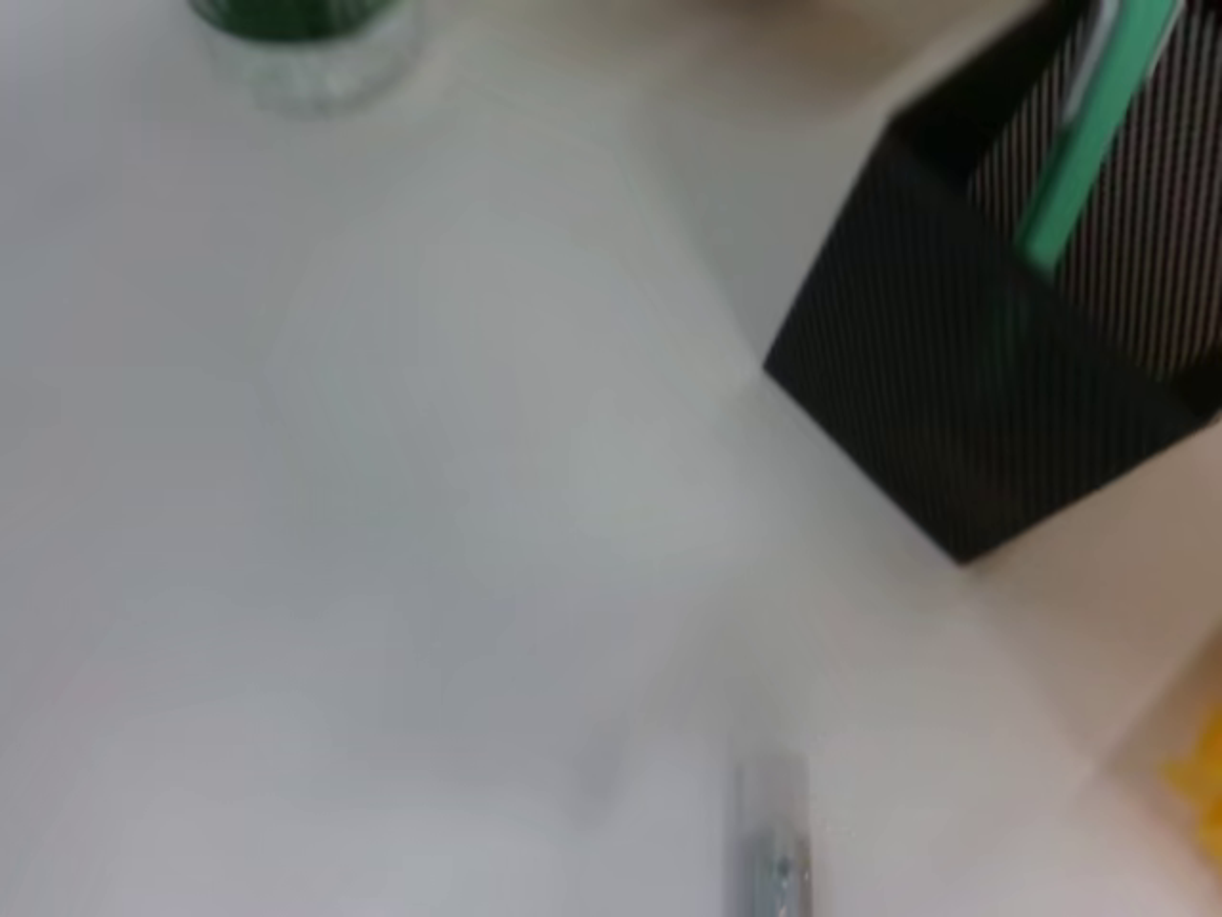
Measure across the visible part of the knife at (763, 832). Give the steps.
Real span ≈ 1.8 cm
Edge pixels: (728, 832), (808, 832)
Span in pixels = 808 - 728 = 80 px
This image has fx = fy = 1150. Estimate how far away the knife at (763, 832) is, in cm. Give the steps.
Depth = focal length * real span / span in pixels = 1150 * 1.8 / 80 = 25.9 cm
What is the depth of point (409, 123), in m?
0.31
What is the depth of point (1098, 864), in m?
0.26
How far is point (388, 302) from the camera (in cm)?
29.6
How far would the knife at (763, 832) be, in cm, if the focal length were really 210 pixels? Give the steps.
Depth = focal length * real span / span in pixels = 210 * 1.8 / 80 = 4.7 cm
